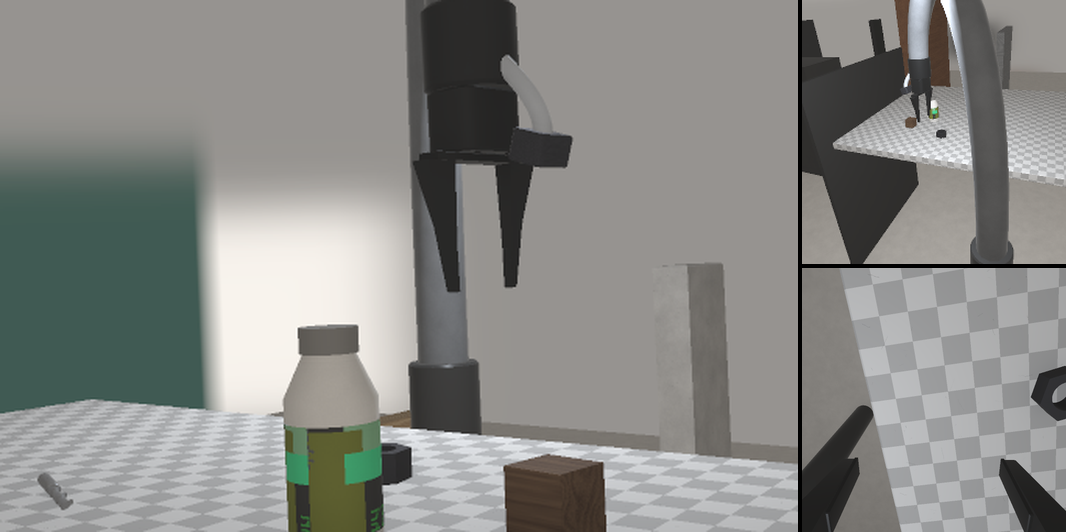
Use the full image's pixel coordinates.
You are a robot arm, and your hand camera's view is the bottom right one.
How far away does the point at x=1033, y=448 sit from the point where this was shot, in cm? Somewhere near 23.5cm.
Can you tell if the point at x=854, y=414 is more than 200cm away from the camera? no
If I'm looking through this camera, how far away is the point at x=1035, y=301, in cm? Its depth is about 19.4cm.
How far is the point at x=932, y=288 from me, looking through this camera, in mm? It's about 190mm away.
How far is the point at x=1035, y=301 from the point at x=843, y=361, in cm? I'd say 100.2cm.
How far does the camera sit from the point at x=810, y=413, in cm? Maybe 114.0cm.
